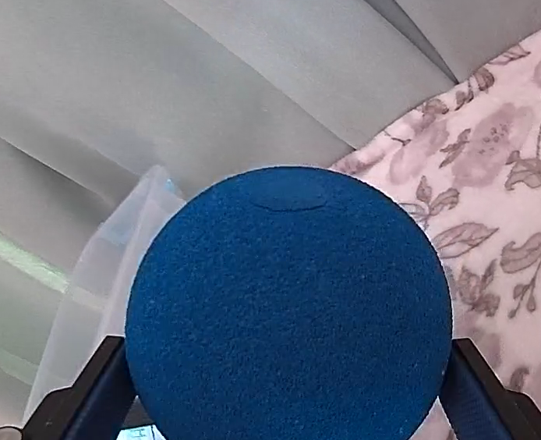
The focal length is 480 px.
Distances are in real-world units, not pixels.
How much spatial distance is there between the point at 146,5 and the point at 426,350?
1.081 ft

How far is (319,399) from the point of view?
3.81 inches

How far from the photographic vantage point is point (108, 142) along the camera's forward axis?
1.403 ft

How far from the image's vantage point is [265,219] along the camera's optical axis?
0.330ft

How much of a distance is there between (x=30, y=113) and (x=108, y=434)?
385 millimetres

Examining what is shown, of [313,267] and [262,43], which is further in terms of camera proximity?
[262,43]

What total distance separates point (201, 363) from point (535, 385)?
7.62 inches

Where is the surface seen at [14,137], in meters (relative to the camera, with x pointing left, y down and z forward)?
(0.258, -0.081, 0.427)

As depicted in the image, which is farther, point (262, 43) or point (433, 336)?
point (262, 43)

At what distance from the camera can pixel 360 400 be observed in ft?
0.318

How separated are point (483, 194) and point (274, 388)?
25.5cm

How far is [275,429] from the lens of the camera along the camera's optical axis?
0.318 ft

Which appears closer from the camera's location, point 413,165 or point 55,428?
point 55,428

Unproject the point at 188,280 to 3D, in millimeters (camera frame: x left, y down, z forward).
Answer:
(17, 13, 100)

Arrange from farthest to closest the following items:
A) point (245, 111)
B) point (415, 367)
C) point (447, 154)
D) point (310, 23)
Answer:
point (245, 111), point (447, 154), point (310, 23), point (415, 367)

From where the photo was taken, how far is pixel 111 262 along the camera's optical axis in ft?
1.660

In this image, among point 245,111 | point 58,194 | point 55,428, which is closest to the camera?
point 55,428

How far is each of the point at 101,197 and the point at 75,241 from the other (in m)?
0.080

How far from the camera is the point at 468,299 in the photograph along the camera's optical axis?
27.3cm

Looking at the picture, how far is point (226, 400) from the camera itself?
97mm

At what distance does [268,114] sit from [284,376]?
1.120 ft

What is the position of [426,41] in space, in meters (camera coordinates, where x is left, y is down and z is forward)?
(-0.118, -0.135, 0.332)

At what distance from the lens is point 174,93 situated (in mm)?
392
